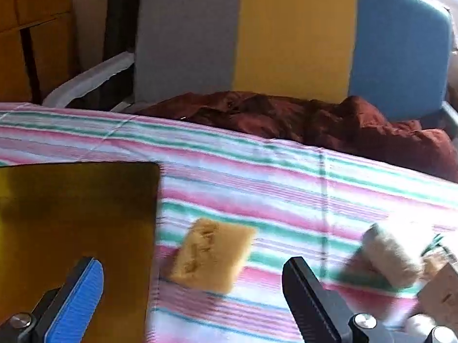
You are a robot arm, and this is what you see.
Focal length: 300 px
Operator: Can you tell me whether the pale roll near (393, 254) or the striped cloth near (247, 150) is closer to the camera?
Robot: pale roll
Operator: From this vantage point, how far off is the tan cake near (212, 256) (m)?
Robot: 0.256
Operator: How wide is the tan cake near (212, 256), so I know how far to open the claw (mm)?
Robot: 60
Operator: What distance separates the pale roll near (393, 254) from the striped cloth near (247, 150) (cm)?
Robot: 27.2
